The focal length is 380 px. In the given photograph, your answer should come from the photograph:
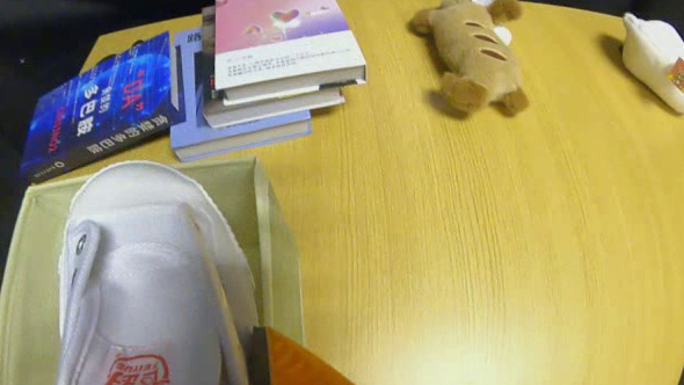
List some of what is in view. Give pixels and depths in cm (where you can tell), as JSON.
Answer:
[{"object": "books", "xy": [260, 64], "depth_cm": 37.4}, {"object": "counter", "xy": [515, 237], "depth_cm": 37.7}, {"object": "storage box", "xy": [23, 295], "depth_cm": 19.5}, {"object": "white shoe", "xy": [150, 295]}]

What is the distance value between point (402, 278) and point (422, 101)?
0.252 m

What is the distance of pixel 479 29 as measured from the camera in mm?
443

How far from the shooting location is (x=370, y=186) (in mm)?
413

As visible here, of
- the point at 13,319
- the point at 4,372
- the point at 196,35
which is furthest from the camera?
the point at 196,35

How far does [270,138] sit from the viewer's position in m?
0.438

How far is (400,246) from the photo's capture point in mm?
380

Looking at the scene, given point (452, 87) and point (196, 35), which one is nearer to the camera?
point (452, 87)

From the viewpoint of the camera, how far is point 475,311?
34.4 centimetres

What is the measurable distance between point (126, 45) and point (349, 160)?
48.5cm

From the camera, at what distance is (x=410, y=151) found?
1.421 feet

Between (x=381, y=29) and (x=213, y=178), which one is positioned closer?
(x=213, y=178)

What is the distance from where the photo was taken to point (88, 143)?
0.380 meters

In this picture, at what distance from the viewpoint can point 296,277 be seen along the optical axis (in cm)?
32.6

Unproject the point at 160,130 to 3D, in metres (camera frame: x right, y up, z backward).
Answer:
(-0.212, 0.085, -0.407)

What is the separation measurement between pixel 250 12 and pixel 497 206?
0.399 m

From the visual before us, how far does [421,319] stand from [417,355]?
0.132 feet

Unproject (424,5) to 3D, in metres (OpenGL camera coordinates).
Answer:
(0.166, 0.368, -0.586)
